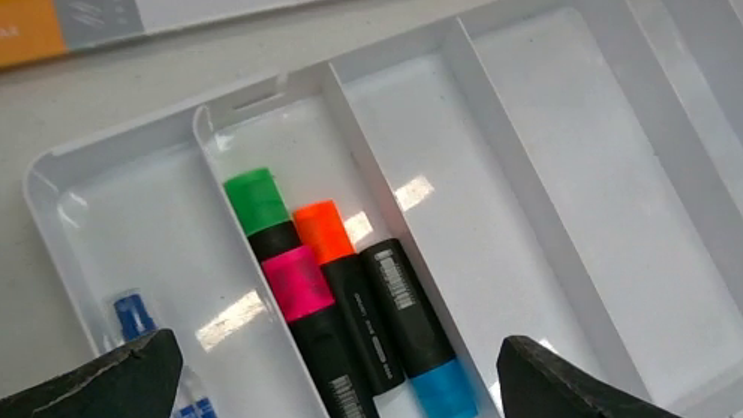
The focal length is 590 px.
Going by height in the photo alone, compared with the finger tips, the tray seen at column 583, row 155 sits higher.
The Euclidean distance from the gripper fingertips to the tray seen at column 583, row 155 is 0.275 metres.
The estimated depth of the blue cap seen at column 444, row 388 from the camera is 0.307 metres.
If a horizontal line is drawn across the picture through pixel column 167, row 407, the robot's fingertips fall above it.
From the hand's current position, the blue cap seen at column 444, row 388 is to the right.
